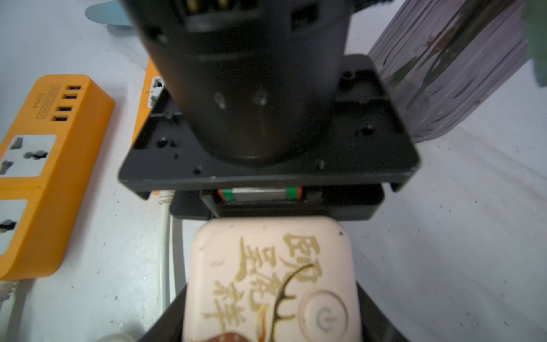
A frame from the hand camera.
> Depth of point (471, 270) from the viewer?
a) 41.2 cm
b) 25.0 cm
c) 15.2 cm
c
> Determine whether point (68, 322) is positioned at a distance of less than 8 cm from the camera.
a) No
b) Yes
a
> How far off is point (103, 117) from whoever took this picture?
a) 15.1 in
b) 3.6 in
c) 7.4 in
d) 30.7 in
c
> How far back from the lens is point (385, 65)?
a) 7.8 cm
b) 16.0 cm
b
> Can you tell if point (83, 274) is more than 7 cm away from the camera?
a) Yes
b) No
a
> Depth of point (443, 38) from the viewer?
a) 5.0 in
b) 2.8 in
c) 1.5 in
a
